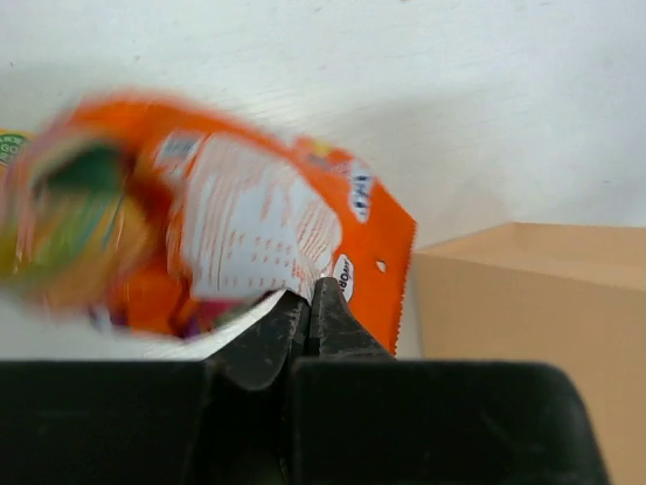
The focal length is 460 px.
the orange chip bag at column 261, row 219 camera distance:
141 millimeters
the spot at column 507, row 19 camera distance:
344 millimeters
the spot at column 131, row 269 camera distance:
140 millimeters
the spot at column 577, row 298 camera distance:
210 millimeters
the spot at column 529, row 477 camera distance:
29 millimeters
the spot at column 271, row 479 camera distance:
67 millimeters
